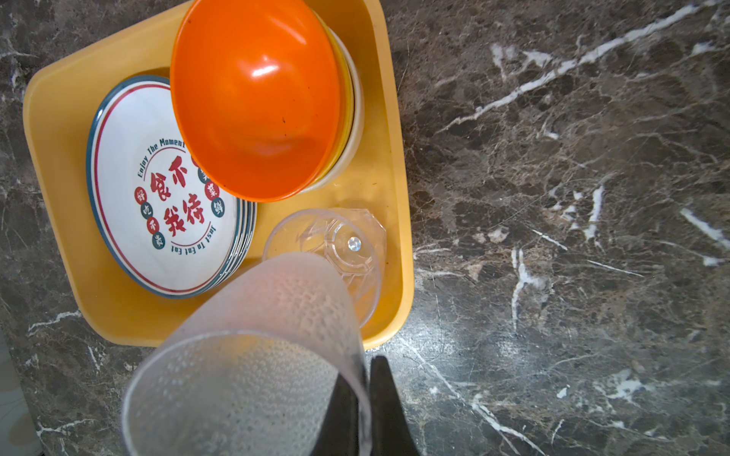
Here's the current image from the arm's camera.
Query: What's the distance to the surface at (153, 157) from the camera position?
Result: 0.265 m
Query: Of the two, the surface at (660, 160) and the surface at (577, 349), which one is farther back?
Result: the surface at (577, 349)
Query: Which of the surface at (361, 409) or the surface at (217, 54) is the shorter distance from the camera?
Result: the surface at (361, 409)
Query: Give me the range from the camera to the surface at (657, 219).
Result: 0.192 m
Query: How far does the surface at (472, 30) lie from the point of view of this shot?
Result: 0.202 m
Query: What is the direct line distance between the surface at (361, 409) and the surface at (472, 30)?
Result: 0.248 m
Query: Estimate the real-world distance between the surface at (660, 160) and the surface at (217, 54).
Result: 0.315 m
